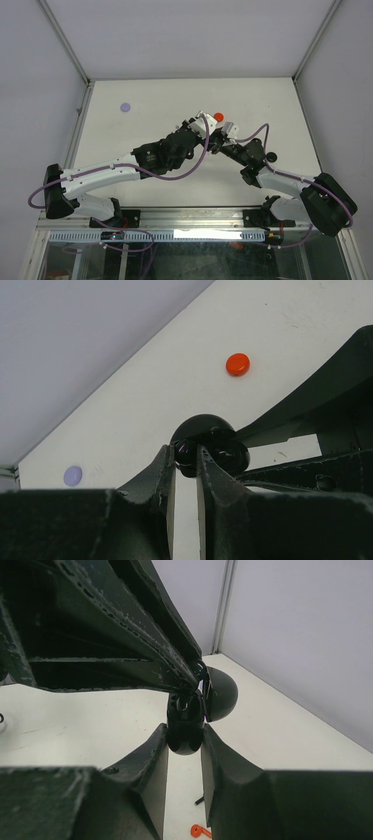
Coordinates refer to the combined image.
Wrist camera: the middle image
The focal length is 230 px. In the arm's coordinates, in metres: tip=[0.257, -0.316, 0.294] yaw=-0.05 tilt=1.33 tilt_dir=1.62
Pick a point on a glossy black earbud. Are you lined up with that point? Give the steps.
Glossy black earbud: at (187, 448)
Going straight down, the gripper lands at: (186, 450)
Error right in the picture ≈ 0.002 m
Error up in the picture ≈ -0.001 m
Picture right, in the arm's axes = (cos(yaw), sin(yaw)) = (cos(-0.05), sin(-0.05)) = (0.999, -0.050)
Picture up, in the arm's axes = (-sin(yaw), cos(yaw)) = (0.050, 0.999)
Move = error right × picture right + error up × picture up = 0.002 × (0.999, -0.050) + (-0.001) × (0.050, 0.999) = (0.002, -0.001) m
Target = tip + move = (0.257, -0.316) + (0.002, -0.001) = (0.259, -0.317) m
Length of the move = √(0.002² + (-0.001)²) = 0.002 m
Lined up (within 0.02 m)? 0.002 < 0.02, so yes
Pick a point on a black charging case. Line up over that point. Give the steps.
Black charging case: at (203, 425)
Going straight down, the gripper lands at: (186, 450)
Error right in the picture ≈ 0.012 m
Error up in the picture ≈ 0.015 m
Picture right, in the arm's axes = (cos(yaw), sin(yaw)) = (cos(-0.05), sin(-0.05)) = (0.999, -0.050)
Picture up, in the arm's axes = (-sin(yaw), cos(yaw)) = (0.050, 0.999)
Move = error right × picture right + error up × picture up = 0.012 × (0.999, -0.050) + 0.015 × (0.050, 0.999) = (0.013, 0.014) m
Target = tip + move = (0.257, -0.316) + (0.013, 0.014) = (0.270, -0.302) m
Length of the move = √(0.013² + 0.014²) = 0.019 m
Already lined up (within 0.02 m)? 0.019 < 0.02, so yes
